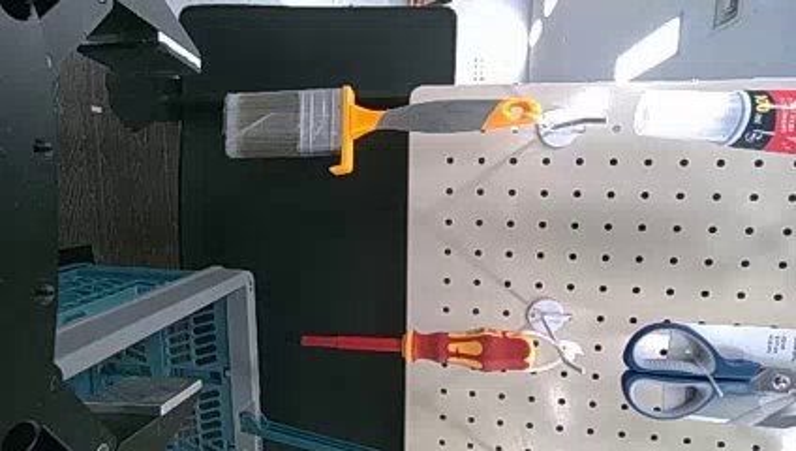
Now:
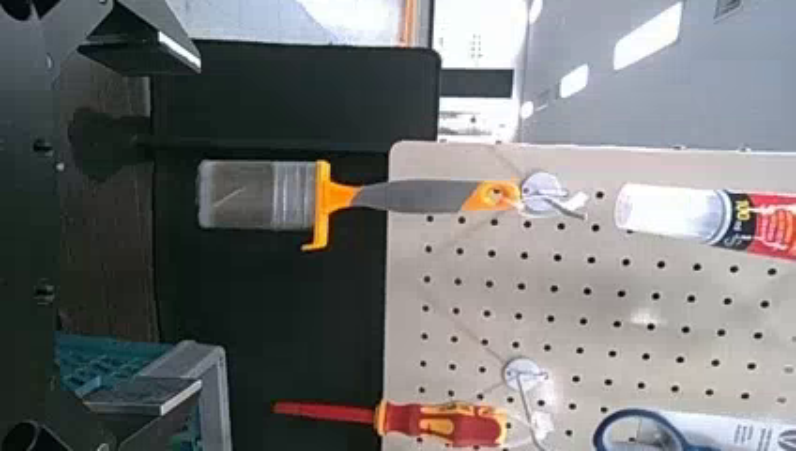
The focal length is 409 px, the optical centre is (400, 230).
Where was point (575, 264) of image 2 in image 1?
[594, 199]
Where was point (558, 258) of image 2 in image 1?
[578, 194]
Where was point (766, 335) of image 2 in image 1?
[791, 263]
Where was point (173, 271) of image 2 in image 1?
[198, 229]
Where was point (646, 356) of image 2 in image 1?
[670, 291]
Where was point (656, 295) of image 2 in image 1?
[677, 228]
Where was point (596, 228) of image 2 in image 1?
[614, 162]
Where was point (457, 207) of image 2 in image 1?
[480, 125]
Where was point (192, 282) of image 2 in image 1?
[216, 239]
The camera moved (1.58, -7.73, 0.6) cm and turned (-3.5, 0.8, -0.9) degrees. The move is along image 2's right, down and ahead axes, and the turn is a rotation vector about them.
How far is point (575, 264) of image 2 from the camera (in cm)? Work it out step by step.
Same point in image 1: (594, 199)
Lens distortion: small
Corrected for the turn = (594, 199) rotated by (3.5, -0.8, 0.9) degrees = (589, 177)
Shift in y = 177 − 264 = -87 px
Pixels from centre = 177 − 230 = -53 px
Depth = (focal length × move down − pixels from centre × move ahead) / shift = (409 × (-7.73) − (-53) × 0.6) / (-87) = (-3161.57 − (-31.8)) / (-87) = -3129.77 / (-87) = 36.0 cm
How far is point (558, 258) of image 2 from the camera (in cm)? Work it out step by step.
Same point in image 1: (578, 194)
Lens distortion: small
Corrected for the turn = (578, 194) rotated by (3.5, -0.8, 0.9) degrees = (573, 172)
Shift in y = 172 − 258 = -86 px
Pixels from centre = 172 − 230 = -58 px
Depth = (focal length × move down − pixels from centre × move ahead) / shift = (409 × (-7.73) − (-58) × 0.6) / (-86) = (-3161.57 − (-34.8)) / (-86) = -3126.77 / (-86) = 36.4 cm
